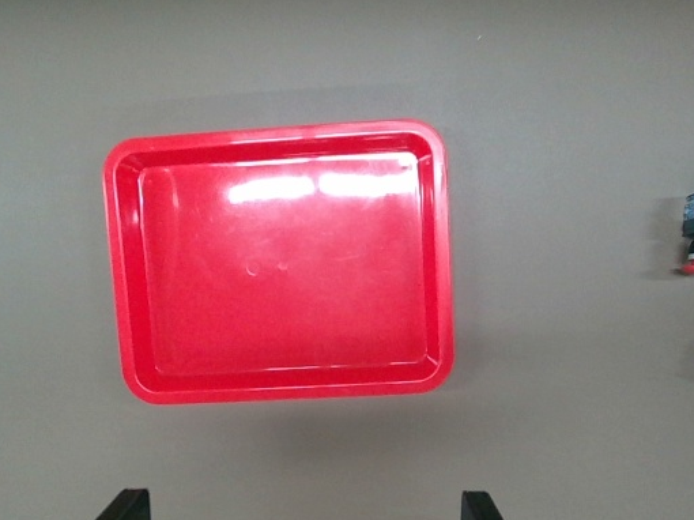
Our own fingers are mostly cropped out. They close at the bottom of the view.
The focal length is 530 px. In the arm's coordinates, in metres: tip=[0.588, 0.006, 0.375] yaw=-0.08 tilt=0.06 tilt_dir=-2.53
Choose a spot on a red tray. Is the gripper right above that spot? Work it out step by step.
Red tray: pixel (282, 262)
Where the gripper would land: (349, 315)
Gap right in the picture ≈ -0.068 m
Gap up in the picture ≈ 0.056 m
Picture right, in the arm's axes = (cos(yaw), sin(yaw)) = (cos(-0.08), sin(-0.08)) = (0.997, -0.080)
Picture up, in the arm's axes = (-sin(yaw), cos(yaw)) = (0.080, 0.997)
Move = gap right × picture right + gap up × picture up = -0.068 × (0.997, -0.080) + 0.056 × (0.080, 0.997) = (-0.063, 0.061) m
Goal = tip + move = (0.588, 0.006) + (-0.063, 0.061) = (0.525, 0.067) m
Distance to move = √((-0.063)² + 0.061²) = 0.088 m
Lined up (within 0.02 m)? 0.088 ≥ 0.02, so no
